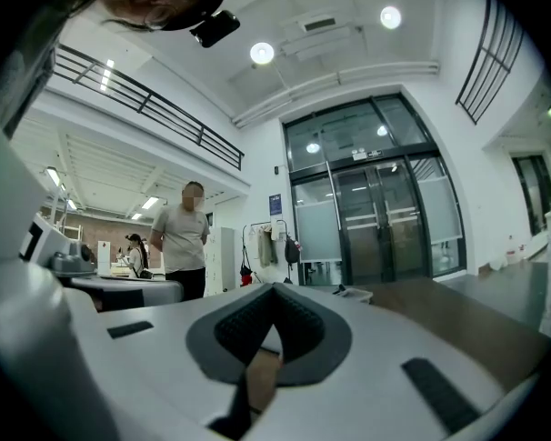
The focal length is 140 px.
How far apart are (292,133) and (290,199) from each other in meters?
2.03

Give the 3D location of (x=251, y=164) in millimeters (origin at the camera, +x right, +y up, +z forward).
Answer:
(-638, 1499, 3453)

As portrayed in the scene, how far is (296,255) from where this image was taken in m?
2.29

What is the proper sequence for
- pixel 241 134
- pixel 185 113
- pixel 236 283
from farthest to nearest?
pixel 241 134
pixel 236 283
pixel 185 113

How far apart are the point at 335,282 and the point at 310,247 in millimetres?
869

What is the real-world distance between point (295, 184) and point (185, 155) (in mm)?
2345

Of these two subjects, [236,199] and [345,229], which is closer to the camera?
[345,229]

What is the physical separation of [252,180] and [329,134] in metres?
2.25

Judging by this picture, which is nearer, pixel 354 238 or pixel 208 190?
pixel 354 238

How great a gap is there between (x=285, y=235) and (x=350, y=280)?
60.43 inches

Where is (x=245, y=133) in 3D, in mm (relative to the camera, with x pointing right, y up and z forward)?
(-946, 2728, 3795)

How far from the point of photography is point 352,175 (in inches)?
99.52

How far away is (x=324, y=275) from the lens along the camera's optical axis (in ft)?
8.55

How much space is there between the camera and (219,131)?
302.0cm

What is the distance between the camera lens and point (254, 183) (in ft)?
10.85

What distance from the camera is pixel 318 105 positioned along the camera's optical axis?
2867 millimetres

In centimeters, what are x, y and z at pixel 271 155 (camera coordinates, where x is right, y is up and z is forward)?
(-9.8, 159.3, 318.8)

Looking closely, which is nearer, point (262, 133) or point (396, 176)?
point (396, 176)

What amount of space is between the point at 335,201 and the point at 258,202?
169.2 cm

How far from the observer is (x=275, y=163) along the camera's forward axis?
10.204 ft

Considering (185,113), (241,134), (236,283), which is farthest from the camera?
(241,134)

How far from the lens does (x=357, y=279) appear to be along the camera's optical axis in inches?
88.95

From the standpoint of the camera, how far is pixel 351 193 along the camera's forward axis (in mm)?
2505
